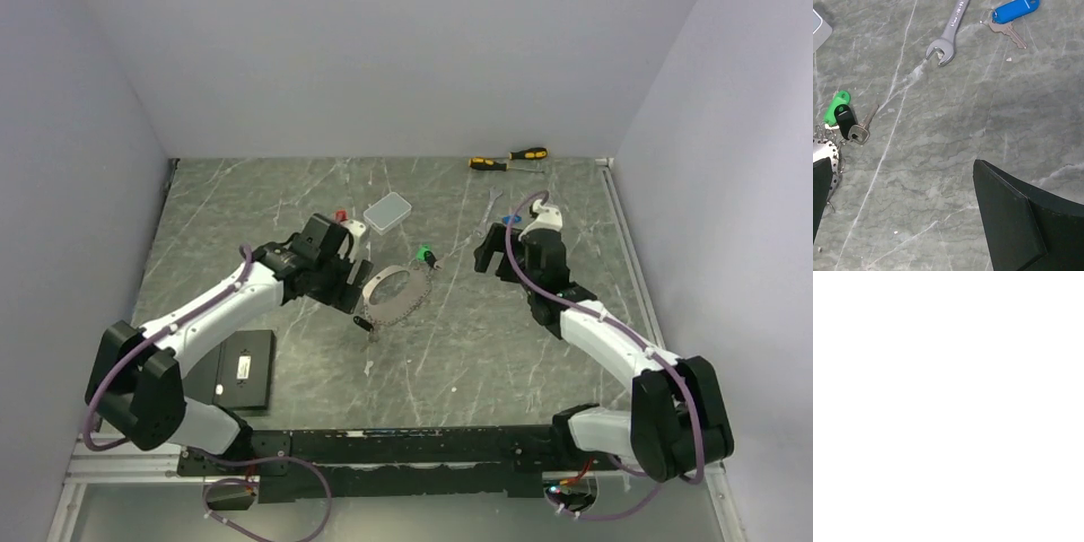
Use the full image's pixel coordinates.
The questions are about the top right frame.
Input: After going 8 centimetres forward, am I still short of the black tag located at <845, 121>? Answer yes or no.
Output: Yes
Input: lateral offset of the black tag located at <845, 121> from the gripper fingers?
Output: Left 7.8 centimetres
